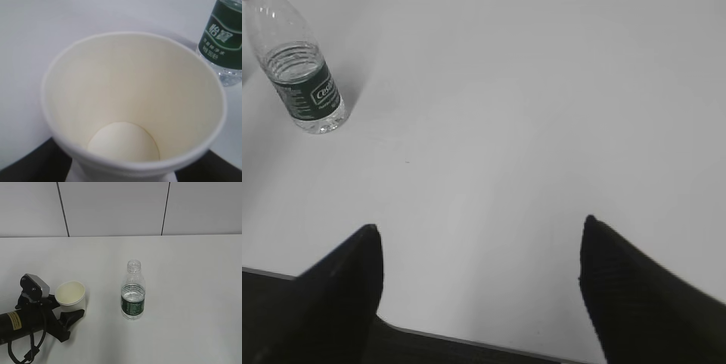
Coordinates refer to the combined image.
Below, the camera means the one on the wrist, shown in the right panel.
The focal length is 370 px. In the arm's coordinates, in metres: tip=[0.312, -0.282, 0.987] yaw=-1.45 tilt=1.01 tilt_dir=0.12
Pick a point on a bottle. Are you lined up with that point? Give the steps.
Bottle: pixel (302, 73)
Where the gripper would land if lowered straight down: (474, 346)
Offset right in the picture ≈ -0.169 m
Offset up in the picture ≈ 0.234 m
Picture right, in the arm's axes = (cos(yaw), sin(yaw)) = (cos(-1.45), sin(-1.45)) = (0.121, -0.993)
Picture up, in the arm's axes = (-sin(yaw), cos(yaw)) = (0.993, 0.121)
Move = offset right × picture right + offset up × picture up = -0.169 × (0.121, -0.993) + 0.234 × (0.993, 0.121) = (0.212, 0.196) m
Target = tip + move = (0.312, -0.282) + (0.212, 0.196) = (0.524, -0.086) m
Distance to move = √(0.212² + 0.196²) = 0.289 m
Lined up (within 0.02 m)? 0.289 ≥ 0.02, so no
